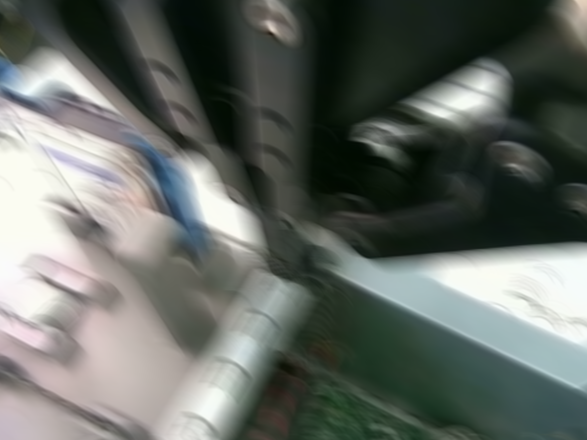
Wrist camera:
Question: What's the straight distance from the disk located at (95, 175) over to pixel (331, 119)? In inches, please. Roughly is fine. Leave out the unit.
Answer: 10

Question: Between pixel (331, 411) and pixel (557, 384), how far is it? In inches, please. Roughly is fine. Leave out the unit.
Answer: 6

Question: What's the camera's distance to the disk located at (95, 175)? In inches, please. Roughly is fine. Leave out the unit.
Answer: 12

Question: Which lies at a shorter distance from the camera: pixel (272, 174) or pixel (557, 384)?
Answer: pixel (272, 174)

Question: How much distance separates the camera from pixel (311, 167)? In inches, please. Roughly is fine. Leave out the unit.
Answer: 4

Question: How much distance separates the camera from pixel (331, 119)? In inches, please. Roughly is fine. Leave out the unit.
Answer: 4

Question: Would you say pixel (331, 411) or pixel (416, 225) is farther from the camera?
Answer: pixel (331, 411)

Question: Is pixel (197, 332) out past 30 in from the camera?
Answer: No

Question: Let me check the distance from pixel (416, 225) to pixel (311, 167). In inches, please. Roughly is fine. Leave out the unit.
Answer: 1

